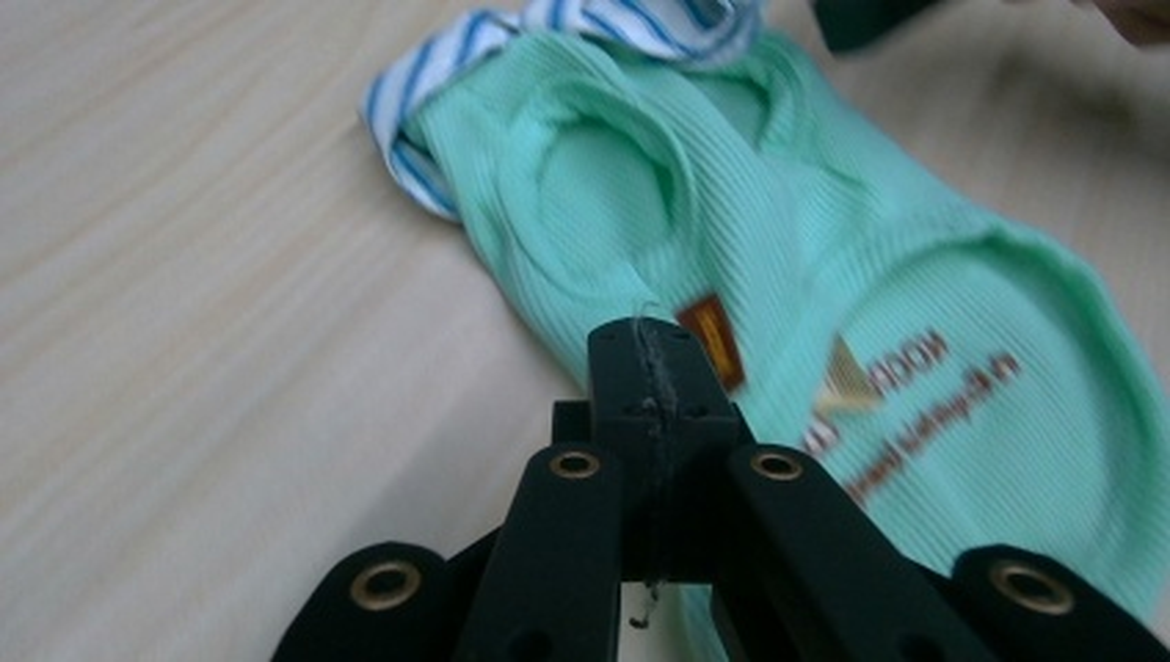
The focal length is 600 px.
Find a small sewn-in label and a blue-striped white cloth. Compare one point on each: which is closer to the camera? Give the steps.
Small sewn-in label: pixel (705, 318), depth ≈ 16.6 cm
Blue-striped white cloth: pixel (685, 39), depth ≈ 19.6 cm
Depths: 16.6 < 19.6
Closer to the camera: small sewn-in label
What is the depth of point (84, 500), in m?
0.141
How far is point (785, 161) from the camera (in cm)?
20.1
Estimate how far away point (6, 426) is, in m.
0.146
